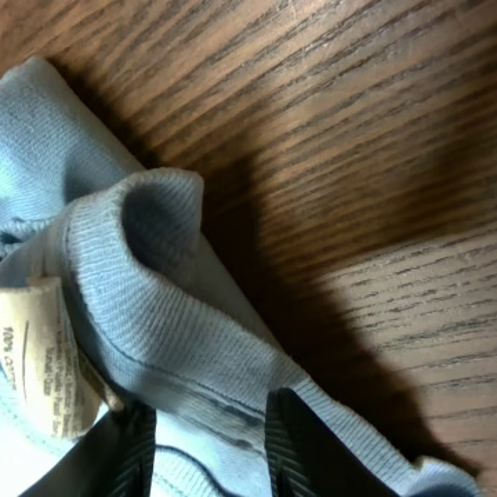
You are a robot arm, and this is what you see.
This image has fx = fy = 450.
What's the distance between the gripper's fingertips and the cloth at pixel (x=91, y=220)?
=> 4.7 cm
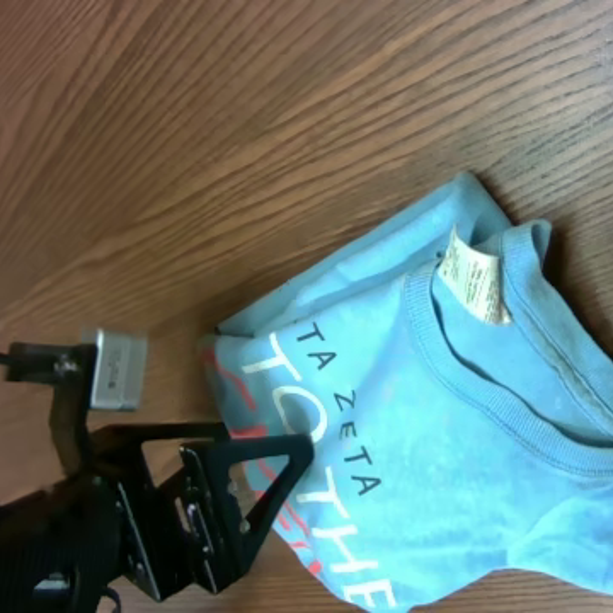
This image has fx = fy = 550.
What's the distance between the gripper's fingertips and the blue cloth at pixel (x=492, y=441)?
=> 18.1 cm
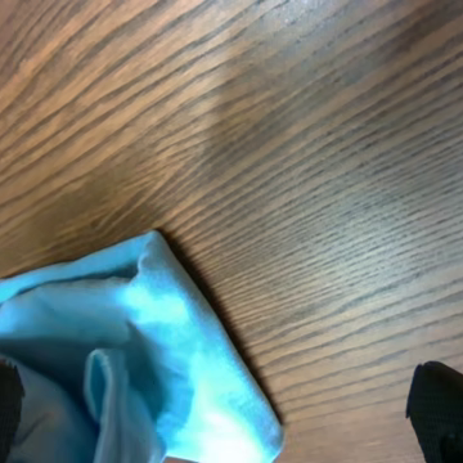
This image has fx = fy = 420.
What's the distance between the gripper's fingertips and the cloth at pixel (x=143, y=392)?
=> 15.2 cm
